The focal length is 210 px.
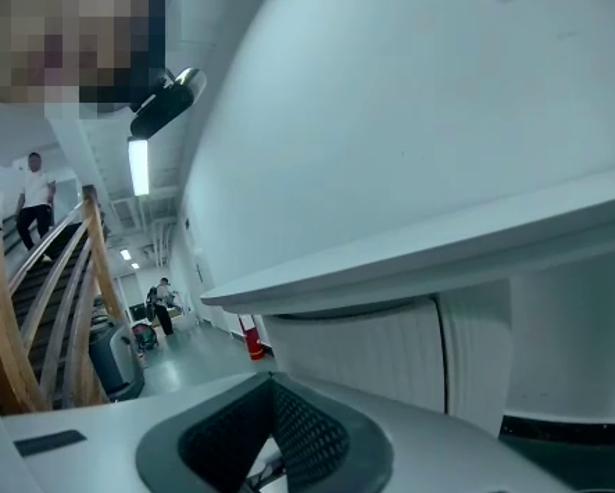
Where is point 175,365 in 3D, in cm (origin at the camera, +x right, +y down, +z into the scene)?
(-146.4, 132.0, 182.9)

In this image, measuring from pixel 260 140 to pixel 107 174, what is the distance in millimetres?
2463

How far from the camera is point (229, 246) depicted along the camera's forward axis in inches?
72.42

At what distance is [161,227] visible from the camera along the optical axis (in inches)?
146.25

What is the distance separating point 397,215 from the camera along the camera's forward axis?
67.8 cm

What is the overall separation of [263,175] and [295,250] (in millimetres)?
489

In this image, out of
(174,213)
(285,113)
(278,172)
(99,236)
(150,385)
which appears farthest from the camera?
(174,213)

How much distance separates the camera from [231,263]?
190.6 cm

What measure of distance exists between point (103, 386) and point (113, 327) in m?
0.515

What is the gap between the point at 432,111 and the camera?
517mm

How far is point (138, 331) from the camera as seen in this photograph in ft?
8.354

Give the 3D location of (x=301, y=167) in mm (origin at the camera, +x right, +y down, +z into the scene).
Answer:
(-21, -367, 960)

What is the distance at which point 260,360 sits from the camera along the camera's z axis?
1659mm

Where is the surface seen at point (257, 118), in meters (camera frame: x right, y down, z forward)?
(-0.270, -0.750, 1.123)

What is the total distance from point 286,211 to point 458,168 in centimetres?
80.3

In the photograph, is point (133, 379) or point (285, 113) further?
point (133, 379)

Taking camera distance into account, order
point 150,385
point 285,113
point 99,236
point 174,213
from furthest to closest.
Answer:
point 174,213 > point 99,236 > point 150,385 > point 285,113

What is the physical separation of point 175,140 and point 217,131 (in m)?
1.126

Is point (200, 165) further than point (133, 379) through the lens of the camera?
Yes

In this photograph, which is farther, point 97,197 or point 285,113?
point 97,197

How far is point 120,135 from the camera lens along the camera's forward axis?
160.5 cm

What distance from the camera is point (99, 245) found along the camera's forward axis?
5.450 feet

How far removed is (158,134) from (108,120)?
23.61 inches
